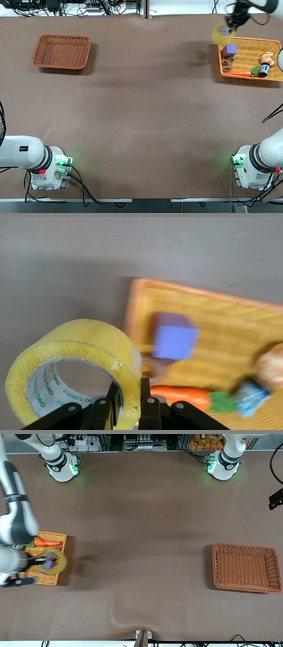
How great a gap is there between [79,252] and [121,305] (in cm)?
11.9

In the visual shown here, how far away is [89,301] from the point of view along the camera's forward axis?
325 millimetres

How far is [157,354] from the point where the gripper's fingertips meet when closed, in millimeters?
130

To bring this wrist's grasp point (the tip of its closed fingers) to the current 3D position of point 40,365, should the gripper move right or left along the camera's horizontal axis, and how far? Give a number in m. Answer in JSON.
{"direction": "left", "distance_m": 0.066}

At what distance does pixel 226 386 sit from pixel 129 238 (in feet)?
1.22

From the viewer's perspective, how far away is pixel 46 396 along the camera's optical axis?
0.524 feet

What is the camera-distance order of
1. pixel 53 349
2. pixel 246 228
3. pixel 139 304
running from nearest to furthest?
pixel 53 349 → pixel 139 304 → pixel 246 228

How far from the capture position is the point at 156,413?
100 mm

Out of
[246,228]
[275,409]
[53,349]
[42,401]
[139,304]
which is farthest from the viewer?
[275,409]

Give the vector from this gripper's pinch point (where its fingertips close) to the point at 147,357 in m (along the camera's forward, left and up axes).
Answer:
(0.170, -0.021, -0.006)

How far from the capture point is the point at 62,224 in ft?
0.94

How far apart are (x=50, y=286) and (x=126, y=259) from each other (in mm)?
149

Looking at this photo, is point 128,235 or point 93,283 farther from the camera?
point 93,283

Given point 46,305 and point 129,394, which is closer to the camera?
point 129,394

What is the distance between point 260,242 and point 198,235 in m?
0.11

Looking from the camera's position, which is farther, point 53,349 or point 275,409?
point 275,409

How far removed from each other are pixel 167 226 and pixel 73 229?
0.528 ft

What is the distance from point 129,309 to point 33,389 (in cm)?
21.6

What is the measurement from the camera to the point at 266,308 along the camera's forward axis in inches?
10.62

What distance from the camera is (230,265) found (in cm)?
31.1

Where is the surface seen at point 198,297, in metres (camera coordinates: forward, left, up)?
(0.275, -0.090, 0.042)

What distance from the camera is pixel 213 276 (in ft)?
1.04

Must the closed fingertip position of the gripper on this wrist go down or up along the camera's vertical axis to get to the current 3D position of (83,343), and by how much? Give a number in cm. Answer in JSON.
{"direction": "up", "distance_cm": 4.6}

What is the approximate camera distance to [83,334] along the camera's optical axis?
0.434 ft

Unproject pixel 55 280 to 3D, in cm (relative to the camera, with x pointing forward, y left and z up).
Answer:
(31.3, 16.1, 8.1)

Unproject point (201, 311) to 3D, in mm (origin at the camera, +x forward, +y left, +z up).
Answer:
(333, -116, 24)

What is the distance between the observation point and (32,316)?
332 millimetres
